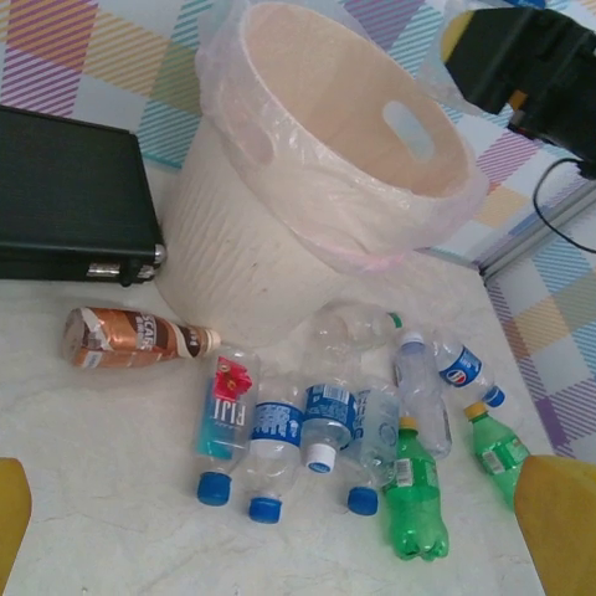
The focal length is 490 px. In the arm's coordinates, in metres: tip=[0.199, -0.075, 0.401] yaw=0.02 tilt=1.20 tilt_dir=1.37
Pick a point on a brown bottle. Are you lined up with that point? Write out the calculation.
Brown bottle: pixel (132, 337)
Spot straight below the gripper: below the picture
Error right in the picture ≈ 0.030 m
Error up in the picture ≈ 0.240 m
Picture right, in the arm's axes = (cos(yaw), sin(yaw)) = (cos(0.02), sin(0.02)) = (1.000, 0.020)
Picture up, in the arm's axes = (-sin(yaw), cos(yaw)) = (-0.020, 1.000)
Move = error right · picture right + error up · picture up = 0.030 · (1.000, 0.020) + 0.240 · (-0.020, 1.000) = (0.025, 0.241) m
Target = tip + move = (0.199, -0.075) + (0.025, 0.241) = (0.224, 0.166) m
Length of the move = √(0.025² + 0.241²) = 0.242 m
Lined up (within 0.02 m)? 0.242 ≥ 0.02, so no
